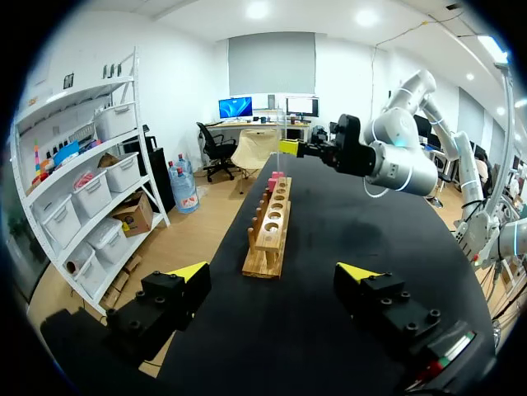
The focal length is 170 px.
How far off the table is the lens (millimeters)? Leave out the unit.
266
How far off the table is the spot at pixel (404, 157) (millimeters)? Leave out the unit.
198
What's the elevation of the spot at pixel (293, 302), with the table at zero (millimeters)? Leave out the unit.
0
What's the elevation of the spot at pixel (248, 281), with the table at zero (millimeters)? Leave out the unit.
0
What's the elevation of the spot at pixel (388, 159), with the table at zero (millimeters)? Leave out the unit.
189
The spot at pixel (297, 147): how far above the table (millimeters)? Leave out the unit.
190
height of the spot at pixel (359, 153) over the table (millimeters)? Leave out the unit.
190
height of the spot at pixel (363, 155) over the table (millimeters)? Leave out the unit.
186
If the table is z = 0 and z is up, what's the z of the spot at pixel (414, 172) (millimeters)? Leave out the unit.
174
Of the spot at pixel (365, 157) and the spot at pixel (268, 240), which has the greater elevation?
spot at pixel (365, 157)
